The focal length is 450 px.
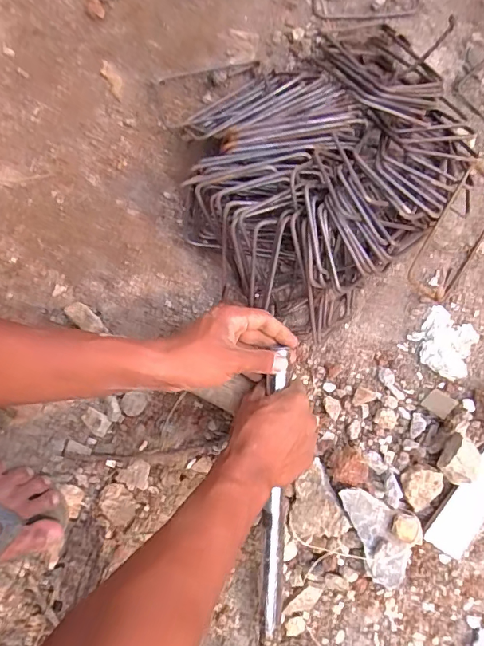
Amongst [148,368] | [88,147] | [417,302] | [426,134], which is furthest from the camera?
[88,147]

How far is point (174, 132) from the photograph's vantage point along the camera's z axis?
1.925 ft

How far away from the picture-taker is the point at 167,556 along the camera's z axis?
1.060ft

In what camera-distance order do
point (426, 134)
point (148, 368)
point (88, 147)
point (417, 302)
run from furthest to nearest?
point (88, 147), point (417, 302), point (426, 134), point (148, 368)

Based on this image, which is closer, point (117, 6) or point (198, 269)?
point (198, 269)

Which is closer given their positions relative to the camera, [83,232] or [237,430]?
[237,430]

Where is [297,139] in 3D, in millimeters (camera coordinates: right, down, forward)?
(61, -197, 483)

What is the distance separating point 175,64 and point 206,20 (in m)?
0.081

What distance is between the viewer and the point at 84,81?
611 mm

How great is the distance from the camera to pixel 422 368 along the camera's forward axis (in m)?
0.525

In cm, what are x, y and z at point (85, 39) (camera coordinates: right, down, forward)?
(-21.0, -38.3, 62.8)

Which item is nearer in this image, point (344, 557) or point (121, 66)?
point (344, 557)

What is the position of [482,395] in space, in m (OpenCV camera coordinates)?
(0.279, 0.085, 0.500)

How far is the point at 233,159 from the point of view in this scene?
1.568 feet

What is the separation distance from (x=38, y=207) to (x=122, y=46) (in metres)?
0.248

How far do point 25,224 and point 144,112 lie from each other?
0.680 feet

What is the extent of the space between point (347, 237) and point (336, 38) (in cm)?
29.6

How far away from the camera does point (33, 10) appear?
0.641 meters

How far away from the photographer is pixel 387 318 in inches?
21.75

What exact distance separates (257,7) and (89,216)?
0.365 m

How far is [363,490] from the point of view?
491mm

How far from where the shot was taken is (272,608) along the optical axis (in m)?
0.475

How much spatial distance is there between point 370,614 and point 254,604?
0.137 m
